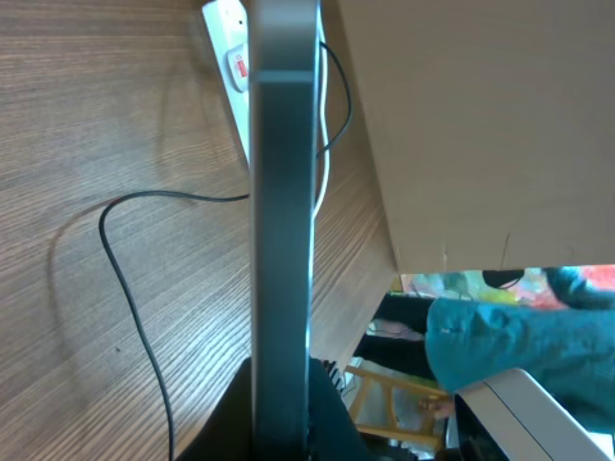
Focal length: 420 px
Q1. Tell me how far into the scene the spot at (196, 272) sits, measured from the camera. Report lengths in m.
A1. Approximately 0.430 m.

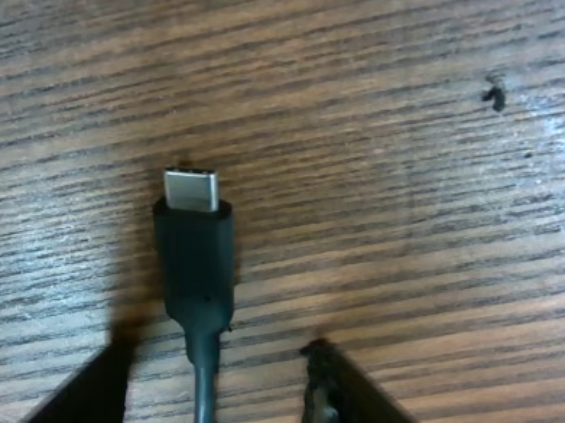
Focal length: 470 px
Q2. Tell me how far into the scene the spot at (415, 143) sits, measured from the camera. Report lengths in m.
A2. Approximately 0.074 m.

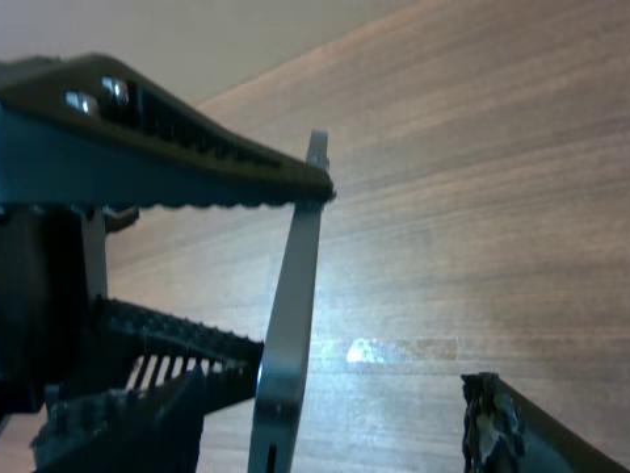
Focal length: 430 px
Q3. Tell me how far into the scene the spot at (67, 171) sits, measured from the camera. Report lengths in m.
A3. Approximately 0.089 m.

